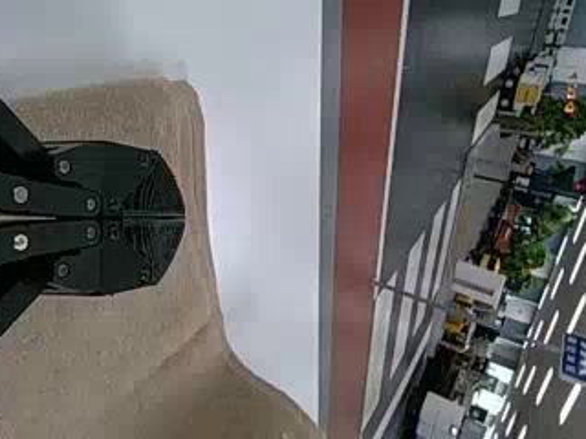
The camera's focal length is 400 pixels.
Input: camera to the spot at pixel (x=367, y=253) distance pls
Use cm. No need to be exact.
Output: Roughly 326cm from the viewpoint.
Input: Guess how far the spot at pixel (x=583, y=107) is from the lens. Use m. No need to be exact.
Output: That's 7.63m.
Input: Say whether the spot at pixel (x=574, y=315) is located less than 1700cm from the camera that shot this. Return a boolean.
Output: True
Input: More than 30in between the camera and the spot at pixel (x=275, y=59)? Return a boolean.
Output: False
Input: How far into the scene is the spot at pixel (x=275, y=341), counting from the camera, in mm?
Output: Maybe 495mm.
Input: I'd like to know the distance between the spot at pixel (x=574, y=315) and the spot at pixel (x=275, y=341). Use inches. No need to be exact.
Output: Approximately 395in.
